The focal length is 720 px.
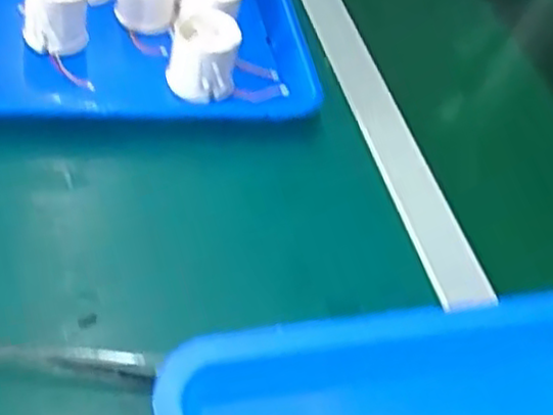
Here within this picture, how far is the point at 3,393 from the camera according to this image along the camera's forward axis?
0.41 m

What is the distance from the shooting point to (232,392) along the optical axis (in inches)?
14.15

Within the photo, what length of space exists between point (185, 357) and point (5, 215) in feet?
1.03

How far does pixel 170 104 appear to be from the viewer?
1.905ft

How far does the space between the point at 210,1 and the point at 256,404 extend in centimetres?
37.8

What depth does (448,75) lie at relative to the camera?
1.54 m

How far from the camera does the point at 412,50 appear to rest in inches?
58.34

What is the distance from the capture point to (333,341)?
1.227ft

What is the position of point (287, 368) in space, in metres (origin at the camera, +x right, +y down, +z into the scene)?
(0.004, 0.080, 0.366)

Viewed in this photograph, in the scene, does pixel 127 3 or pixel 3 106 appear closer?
pixel 3 106

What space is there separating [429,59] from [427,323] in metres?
1.18

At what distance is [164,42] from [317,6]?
36.1 centimetres

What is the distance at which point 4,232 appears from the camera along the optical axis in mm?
595

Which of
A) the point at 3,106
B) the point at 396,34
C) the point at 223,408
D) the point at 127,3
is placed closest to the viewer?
the point at 223,408

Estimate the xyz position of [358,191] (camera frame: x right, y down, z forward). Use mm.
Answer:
(63, -13, 622)

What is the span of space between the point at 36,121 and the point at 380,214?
0.963ft

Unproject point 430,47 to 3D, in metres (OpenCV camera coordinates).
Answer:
(0.280, -0.303, 1.477)

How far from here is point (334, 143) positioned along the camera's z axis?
0.61 m

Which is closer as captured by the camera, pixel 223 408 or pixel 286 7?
pixel 223 408

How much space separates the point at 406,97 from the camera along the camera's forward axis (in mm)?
1597

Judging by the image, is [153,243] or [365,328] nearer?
[365,328]

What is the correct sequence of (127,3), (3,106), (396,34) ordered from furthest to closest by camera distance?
(396,34) > (127,3) > (3,106)

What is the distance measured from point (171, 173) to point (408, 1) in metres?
0.91
